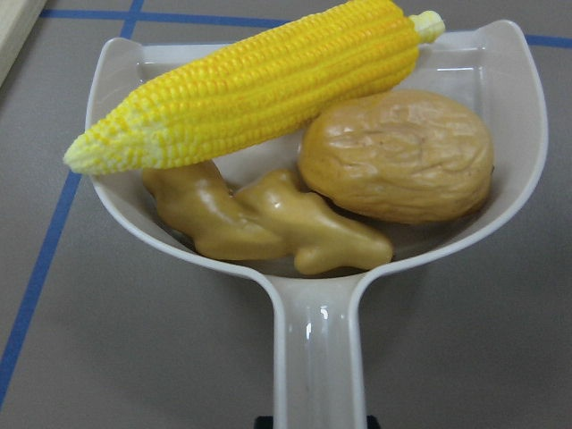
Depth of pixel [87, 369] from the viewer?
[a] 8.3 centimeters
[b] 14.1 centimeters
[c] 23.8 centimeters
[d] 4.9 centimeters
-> [c] 23.8 centimeters
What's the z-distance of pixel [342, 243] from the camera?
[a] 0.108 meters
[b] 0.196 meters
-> [b] 0.196 meters
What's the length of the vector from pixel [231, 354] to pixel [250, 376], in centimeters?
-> 1.7 centimeters.
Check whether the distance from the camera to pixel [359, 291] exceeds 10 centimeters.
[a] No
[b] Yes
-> [b] Yes
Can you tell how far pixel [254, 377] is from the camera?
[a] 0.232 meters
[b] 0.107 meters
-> [a] 0.232 meters
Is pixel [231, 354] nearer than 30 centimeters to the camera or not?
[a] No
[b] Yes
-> [b] Yes
